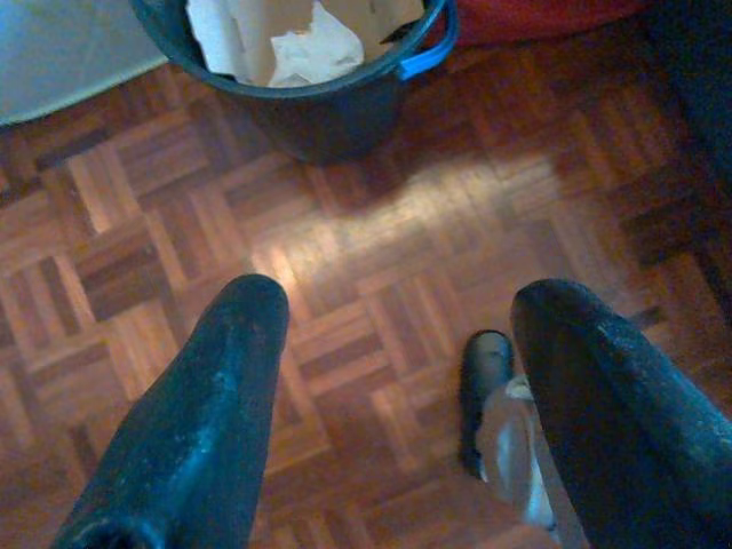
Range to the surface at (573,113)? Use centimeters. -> 65 cm, roughly.
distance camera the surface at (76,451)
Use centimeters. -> I'd estimate 64 cm.
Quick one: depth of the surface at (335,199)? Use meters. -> Maybe 0.65 m.
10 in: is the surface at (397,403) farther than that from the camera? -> yes
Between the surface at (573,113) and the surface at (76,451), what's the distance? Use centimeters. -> That's roughly 84 cm.
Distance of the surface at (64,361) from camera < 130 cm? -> yes
